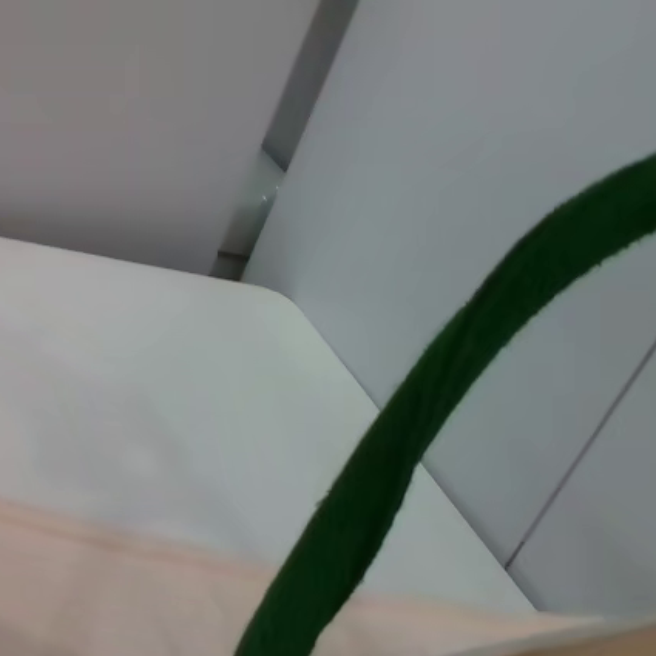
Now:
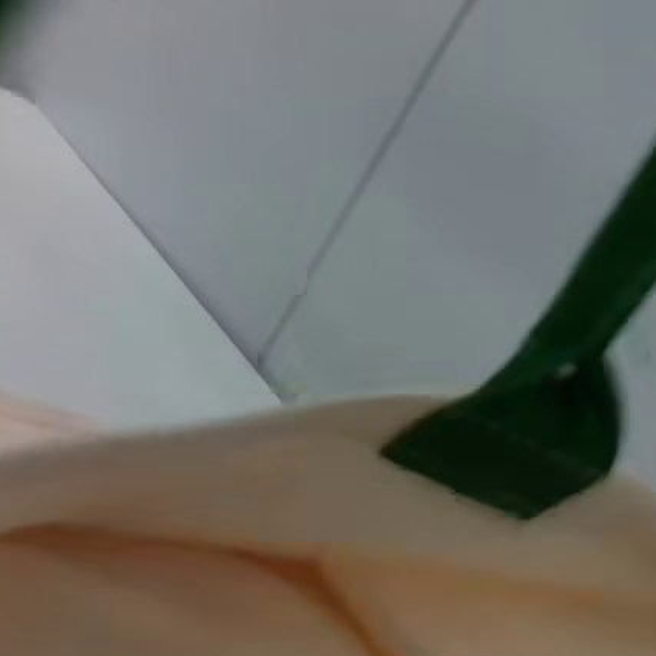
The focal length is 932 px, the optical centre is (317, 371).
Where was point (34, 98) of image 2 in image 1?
[292, 296]
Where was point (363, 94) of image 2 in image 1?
[615, 312]
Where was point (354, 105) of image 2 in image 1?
[605, 321]
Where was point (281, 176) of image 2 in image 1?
[529, 383]
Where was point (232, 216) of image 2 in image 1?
[478, 417]
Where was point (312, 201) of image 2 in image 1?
[561, 408]
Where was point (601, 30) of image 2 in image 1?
out of view
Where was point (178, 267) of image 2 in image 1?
[422, 461]
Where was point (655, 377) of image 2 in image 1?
out of view
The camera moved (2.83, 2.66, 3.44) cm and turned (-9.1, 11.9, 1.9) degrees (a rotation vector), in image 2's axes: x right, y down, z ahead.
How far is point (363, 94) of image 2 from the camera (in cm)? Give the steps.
In image 1: (615, 312)
Lens distortion: small
Without the rotation = (615, 312) rotated by (9.1, -11.9, -1.9) degrees = (412, 159)
Shift in y = 159 − 94 = 65 px
Pixels from centre = 159 − 371 = -212 px
Depth = (focal length × move down − pixels from centre × move ahead) ÷ shift = (932 × 2.66 − (-212) × 3.44) ÷ 65 = (2479.12 − (-729.28)) ÷ 65 = 3208.4 ÷ 65 = 49.4 cm
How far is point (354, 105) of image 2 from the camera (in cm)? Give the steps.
In image 1: (605, 321)
Lens distortion: small
Without the rotation = (605, 321) rotated by (9.1, -11.9, -1.9) degrees = (402, 168)
Shift in y = 168 − 105 = 63 px
Pixels from centre = 168 − 371 = -203 px
Depth = (focal length × move down − pixels from centre × move ahead) ÷ shift = (932 × 2.66 − (-203) × 3.44) ÷ 63 = (2479.12 − (-698.32)) ÷ 63 = 3177.44 ÷ 63 = 50.4 cm
